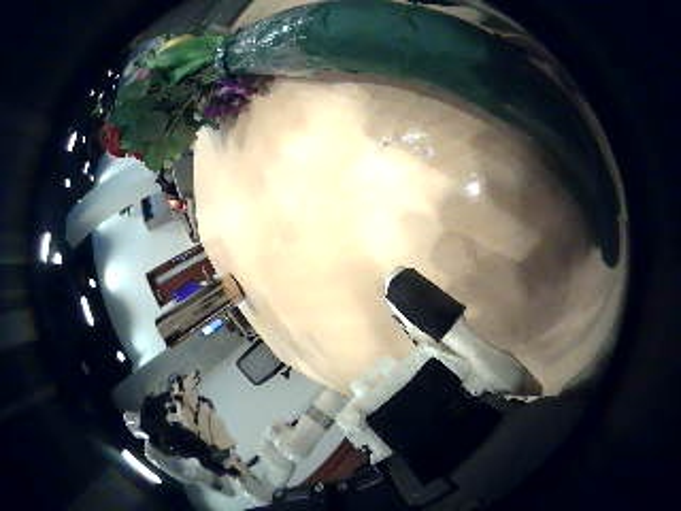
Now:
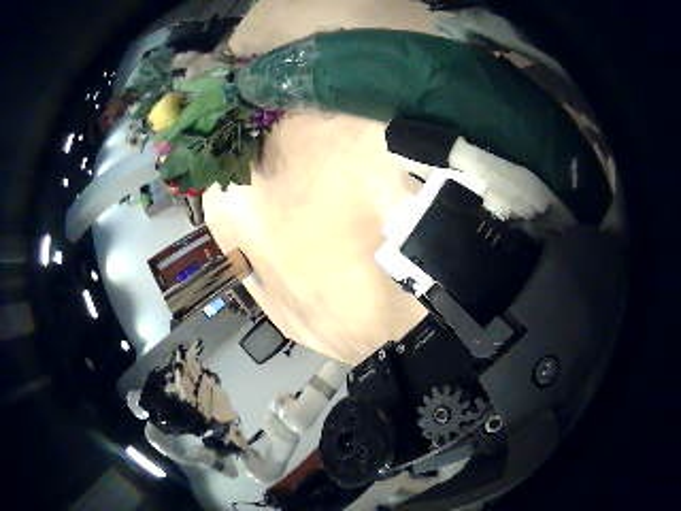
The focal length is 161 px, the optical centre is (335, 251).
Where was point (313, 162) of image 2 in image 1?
[296, 201]
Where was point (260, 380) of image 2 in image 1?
[257, 400]
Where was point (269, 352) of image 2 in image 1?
[266, 373]
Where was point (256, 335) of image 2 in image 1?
[253, 355]
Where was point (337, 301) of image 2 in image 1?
[330, 342]
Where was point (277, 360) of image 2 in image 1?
[275, 382]
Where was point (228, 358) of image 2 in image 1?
[225, 377]
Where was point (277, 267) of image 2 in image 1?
[268, 300]
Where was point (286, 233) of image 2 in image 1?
[274, 270]
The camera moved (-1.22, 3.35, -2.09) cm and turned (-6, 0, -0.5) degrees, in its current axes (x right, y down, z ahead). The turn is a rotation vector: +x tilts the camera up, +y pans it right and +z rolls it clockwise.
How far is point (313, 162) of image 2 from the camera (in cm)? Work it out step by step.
Match in image 1: (296, 201)
Lens distortion: too large to triangulate
Depth ≈ 16.1 cm
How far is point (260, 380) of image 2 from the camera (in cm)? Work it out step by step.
Match in image 1: (257, 400)
Lens distortion: too large to triangulate
Depth ≈ 171.5 cm
